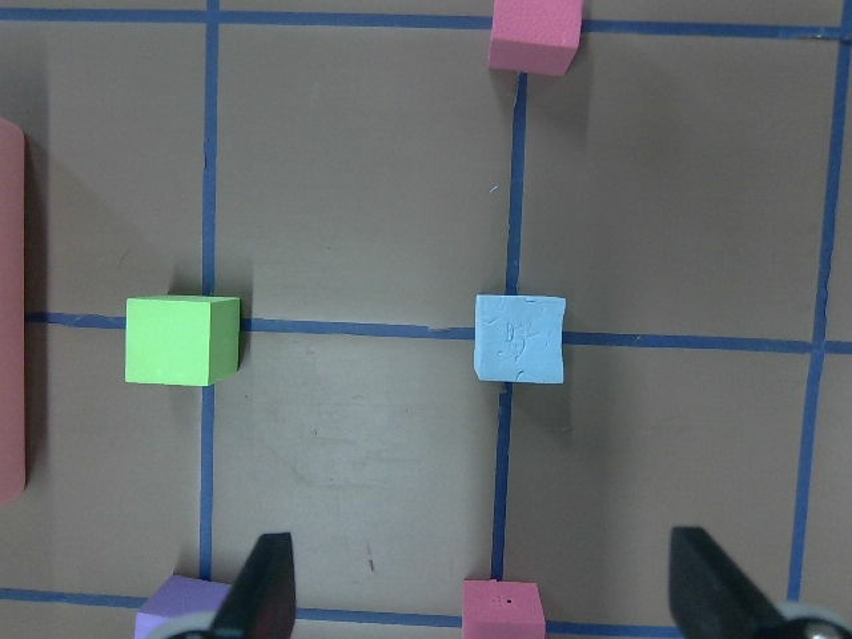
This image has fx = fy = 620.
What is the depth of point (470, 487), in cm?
50.0
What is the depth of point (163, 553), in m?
0.51
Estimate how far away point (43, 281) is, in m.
0.50
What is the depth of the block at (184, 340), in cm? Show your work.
Physical size ≈ 7.8 cm
Opposite edges: (127, 340), (237, 340)
Size in pixels = 237 − 127 = 110 px
Distance from the camera = focal length × physical size ÷ size in pixels = 620 × 7.8 ÷ 110 = 44.0 cm
